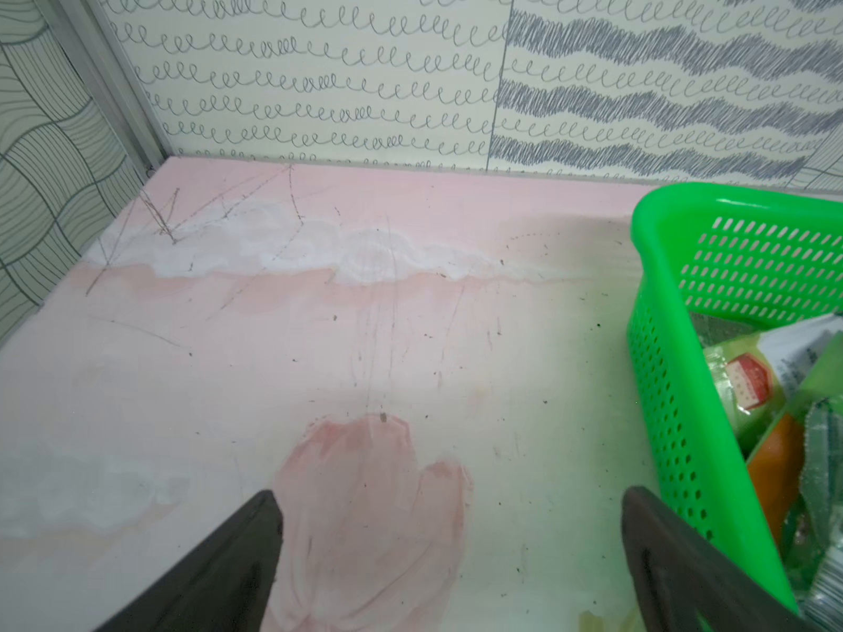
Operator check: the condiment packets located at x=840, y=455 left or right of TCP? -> Right
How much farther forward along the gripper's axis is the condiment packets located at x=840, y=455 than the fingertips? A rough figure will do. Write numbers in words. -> Four centimetres
